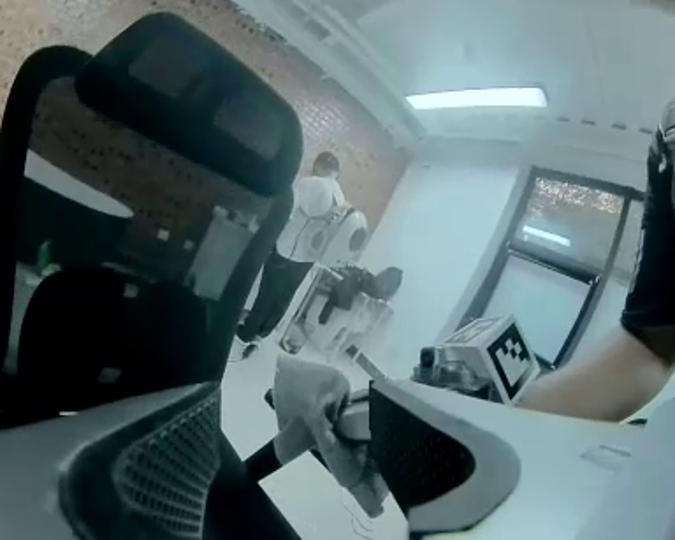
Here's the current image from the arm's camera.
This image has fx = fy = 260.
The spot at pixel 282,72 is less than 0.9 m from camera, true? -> No.
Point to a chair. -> 143,226
